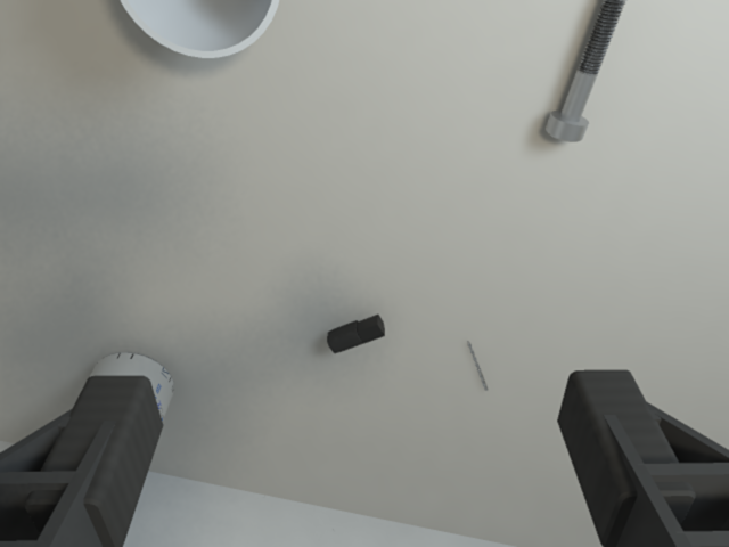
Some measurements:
Depth estimate for the surface at (526, 225), please. Give it in inches. Use a full sentence. In this image, the depth of the surface at (526, 225) is roughly 16 in.
Depth estimate for the plug near (355, 334), please. Give it in inches. Use a full sentence. In this image, the depth of the plug near (355, 334) is roughly 18 in.
Depth estimate for the surface at (684, 236), please. Give it in inches. Use a full sentence. In this image, the depth of the surface at (684, 236) is roughly 16 in.
Depth estimate for the surface at (306, 227), please. Give it in inches. Use a full sentence. In this image, the depth of the surface at (306, 227) is roughly 16 in.
Depth estimate for the bolt near (584, 76), please. Give it in inches. Use a full sentence. In this image, the depth of the bolt near (584, 76) is roughly 13 in.
Depth estimate for the surface at (657, 267), please. Give it in inches. Use a full sentence. In this image, the depth of the surface at (657, 267) is roughly 17 in.
What's the distance between the plug near (355, 334) and the surface at (306, 227)? Give it in inches. Use a full sentence. In the real scene, the plug near (355, 334) and the surface at (306, 227) are separated by 4 in, point to point.
